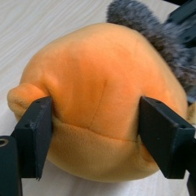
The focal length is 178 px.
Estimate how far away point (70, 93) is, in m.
0.095
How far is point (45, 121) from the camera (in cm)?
8.4
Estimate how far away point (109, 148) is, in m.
0.095
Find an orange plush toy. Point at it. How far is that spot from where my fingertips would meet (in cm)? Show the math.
Where the fingertips would meet: pixel (95, 109), depth ≈ 11.4 cm
Orange plush toy: pixel (99, 94), depth ≈ 9.1 cm
Forward = object depth - fingertip depth = 9.1 - 11.4 = -2.3 cm
Right of the fingertips ≈ 0.0 cm
Down from the fingertips ≈ -0.9 cm
Straight-line distance = √(forward² + right² + down²) = √((-2.3)² + 0.0² + (-0.9)²) = 2.5 cm
